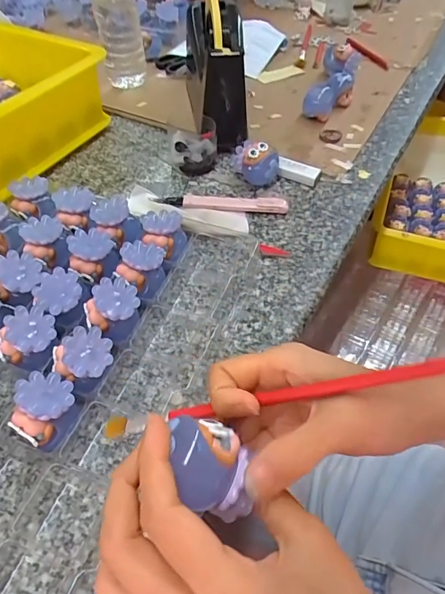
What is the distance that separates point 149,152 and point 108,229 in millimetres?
194

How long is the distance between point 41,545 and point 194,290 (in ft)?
0.76

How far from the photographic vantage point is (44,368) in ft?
1.07

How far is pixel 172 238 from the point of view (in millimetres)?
391

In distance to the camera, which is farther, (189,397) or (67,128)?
(67,128)

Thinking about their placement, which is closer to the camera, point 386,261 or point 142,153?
point 142,153

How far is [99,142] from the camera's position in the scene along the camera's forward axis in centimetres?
56.3

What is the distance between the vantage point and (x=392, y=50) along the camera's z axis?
732 millimetres

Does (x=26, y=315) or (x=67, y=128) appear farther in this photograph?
(x=67, y=128)

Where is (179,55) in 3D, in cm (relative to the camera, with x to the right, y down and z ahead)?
(-6.8, -37.6, 68.5)

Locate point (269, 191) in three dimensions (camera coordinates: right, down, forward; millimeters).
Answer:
(55, -120, 495)

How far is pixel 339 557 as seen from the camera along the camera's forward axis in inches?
6.95

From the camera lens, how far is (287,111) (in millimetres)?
605

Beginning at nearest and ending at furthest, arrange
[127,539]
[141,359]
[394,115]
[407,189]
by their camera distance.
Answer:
1. [127,539]
2. [141,359]
3. [394,115]
4. [407,189]

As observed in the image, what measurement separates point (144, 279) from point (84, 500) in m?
0.17

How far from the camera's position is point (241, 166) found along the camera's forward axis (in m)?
0.49

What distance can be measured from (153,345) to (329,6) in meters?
0.79

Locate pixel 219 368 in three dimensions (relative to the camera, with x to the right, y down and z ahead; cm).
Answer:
(-0.2, 4.0, 23.6)

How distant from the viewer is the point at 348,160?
0.53 m

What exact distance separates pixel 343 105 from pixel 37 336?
20.29 inches

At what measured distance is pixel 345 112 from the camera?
59.9 cm

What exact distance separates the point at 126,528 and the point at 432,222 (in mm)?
784

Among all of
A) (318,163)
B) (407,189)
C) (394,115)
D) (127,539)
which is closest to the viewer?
(127,539)
